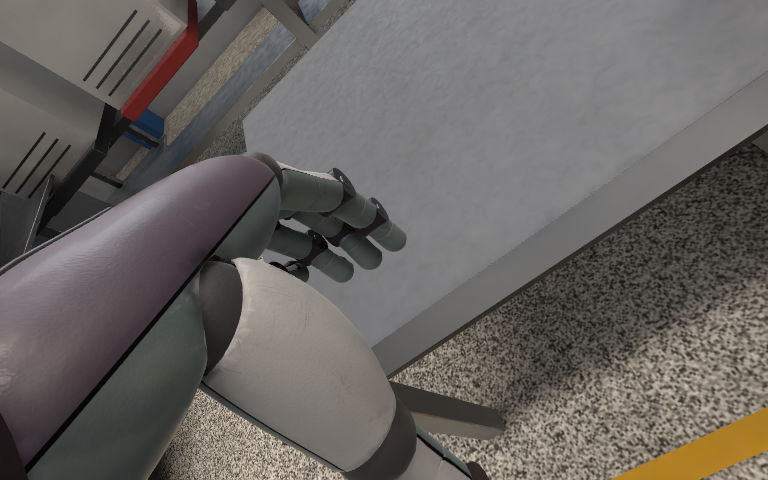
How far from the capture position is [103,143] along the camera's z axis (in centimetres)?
245.5

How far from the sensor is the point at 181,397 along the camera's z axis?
0.07 meters

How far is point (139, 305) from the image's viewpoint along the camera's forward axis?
6.5 cm

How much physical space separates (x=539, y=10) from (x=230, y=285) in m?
0.90

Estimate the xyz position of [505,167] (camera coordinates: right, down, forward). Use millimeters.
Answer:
(201, -120, 707)

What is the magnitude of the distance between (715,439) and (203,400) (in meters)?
2.19

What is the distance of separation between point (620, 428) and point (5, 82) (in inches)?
118.48

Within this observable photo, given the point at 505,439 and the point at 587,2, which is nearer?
the point at 587,2

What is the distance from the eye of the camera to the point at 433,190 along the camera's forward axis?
0.79 meters

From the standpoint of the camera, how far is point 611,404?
1.16 m

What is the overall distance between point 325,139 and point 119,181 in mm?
3469

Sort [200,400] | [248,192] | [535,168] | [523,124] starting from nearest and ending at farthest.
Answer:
1. [248,192]
2. [535,168]
3. [523,124]
4. [200,400]

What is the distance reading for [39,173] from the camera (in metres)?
2.45

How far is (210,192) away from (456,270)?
2.012ft

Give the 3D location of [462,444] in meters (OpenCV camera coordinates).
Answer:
(0.249, 0.650, 1.358)

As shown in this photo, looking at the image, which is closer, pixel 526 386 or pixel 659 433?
pixel 659 433

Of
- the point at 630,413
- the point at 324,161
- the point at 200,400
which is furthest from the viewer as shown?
the point at 200,400

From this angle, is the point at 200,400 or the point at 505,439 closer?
the point at 505,439

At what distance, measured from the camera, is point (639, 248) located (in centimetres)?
127.0

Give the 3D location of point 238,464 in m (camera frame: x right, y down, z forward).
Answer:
(-0.657, 1.013, 1.929)

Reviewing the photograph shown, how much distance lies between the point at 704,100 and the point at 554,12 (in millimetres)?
338

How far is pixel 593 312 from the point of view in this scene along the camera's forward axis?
4.192ft

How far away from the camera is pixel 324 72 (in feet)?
4.02
